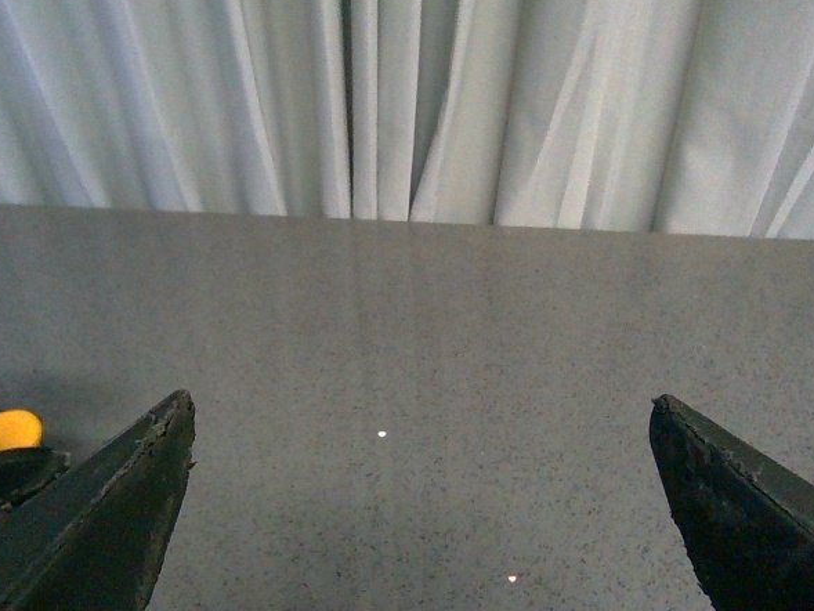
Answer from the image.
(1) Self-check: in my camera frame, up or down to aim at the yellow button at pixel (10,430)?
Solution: down
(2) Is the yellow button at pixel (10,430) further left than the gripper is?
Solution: Yes.
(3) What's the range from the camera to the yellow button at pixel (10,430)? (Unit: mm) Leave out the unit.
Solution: 313
